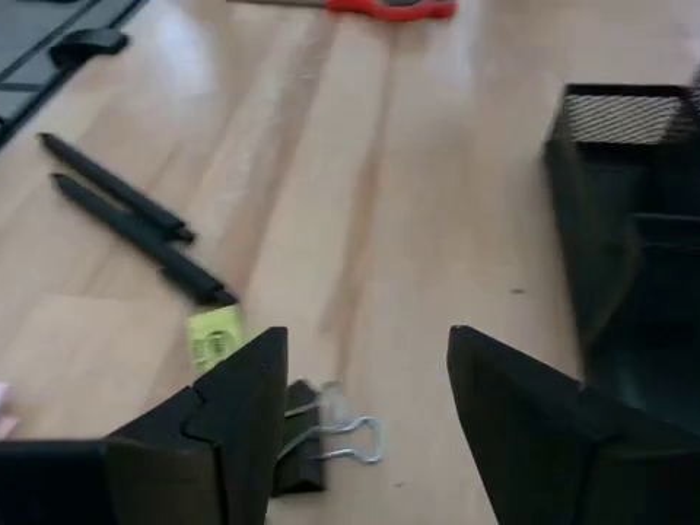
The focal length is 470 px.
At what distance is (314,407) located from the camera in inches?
6.43

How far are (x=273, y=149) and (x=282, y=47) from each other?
0.403ft

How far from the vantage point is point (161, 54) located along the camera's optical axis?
13.66 inches

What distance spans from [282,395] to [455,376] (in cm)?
3.7

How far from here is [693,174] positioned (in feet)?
0.683

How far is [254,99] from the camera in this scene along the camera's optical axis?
300mm

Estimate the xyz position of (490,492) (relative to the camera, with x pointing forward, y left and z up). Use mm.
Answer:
(87, -25, -42)

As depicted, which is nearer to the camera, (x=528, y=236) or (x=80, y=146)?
(x=528, y=236)

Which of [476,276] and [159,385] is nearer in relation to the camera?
[159,385]

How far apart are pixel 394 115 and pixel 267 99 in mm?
82

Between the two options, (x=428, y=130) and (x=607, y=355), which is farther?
(x=428, y=130)

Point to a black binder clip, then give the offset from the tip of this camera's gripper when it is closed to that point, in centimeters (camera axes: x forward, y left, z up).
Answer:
[317, 438], offset (4.9, 1.5, -4.0)

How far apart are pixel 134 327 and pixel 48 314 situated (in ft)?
0.136

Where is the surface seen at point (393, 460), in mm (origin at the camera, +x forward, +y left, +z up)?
(157, -14, -65)

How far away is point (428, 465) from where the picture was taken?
156 millimetres

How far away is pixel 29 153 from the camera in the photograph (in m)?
0.273

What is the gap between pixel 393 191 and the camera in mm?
240

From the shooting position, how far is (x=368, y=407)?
168 millimetres
